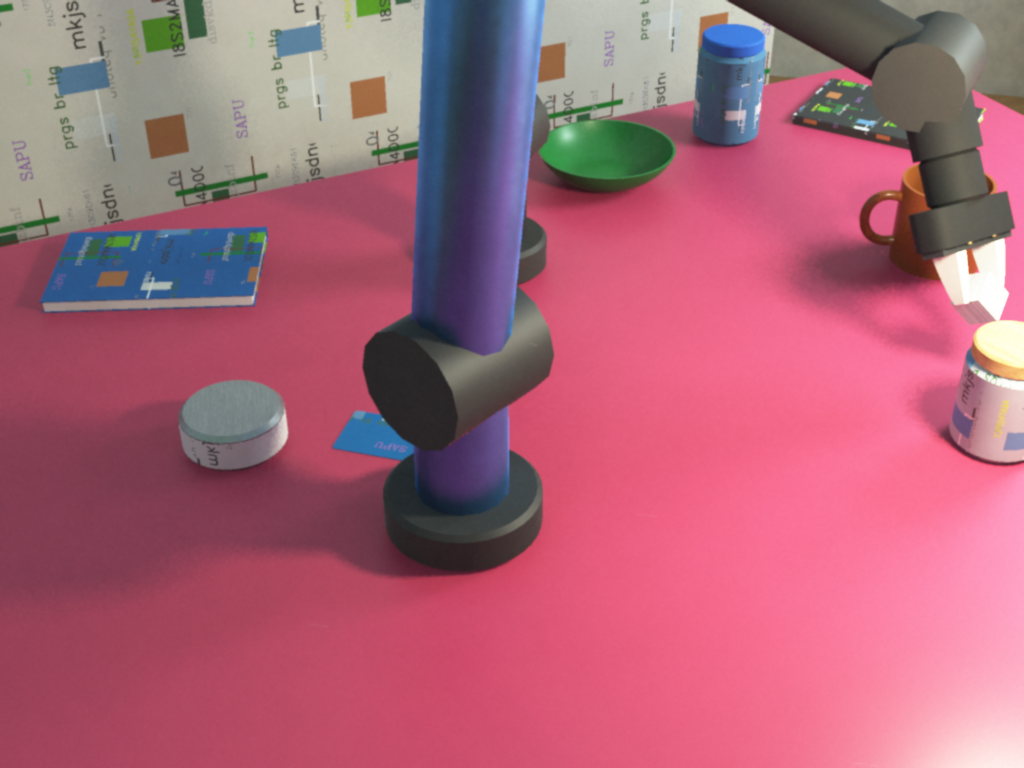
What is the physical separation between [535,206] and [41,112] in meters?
0.64

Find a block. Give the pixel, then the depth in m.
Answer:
(982,299), 1.106 m

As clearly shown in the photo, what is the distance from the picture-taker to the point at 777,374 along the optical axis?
3.895 ft

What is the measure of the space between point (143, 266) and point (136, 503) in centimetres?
35.1

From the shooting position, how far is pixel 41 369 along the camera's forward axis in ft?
3.93

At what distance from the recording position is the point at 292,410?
114.6cm

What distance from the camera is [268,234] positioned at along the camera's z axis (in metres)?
1.40

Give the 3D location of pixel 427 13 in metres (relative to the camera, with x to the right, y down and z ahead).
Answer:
(-0.048, -0.210, 0.769)

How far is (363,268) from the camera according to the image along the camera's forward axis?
1.34 meters

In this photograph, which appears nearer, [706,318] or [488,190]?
[488,190]

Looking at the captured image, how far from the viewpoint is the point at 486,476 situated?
3.171 feet

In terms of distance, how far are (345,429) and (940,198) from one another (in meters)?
0.52

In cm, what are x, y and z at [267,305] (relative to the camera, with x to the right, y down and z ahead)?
(-23.2, -7.5, 128.5)

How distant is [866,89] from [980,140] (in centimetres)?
59.7

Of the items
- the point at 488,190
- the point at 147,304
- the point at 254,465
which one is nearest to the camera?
the point at 488,190

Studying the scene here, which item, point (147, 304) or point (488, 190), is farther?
point (147, 304)

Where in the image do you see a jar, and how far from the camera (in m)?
(729, 85), 1.518 m

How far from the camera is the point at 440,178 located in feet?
2.69

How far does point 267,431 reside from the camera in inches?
42.19
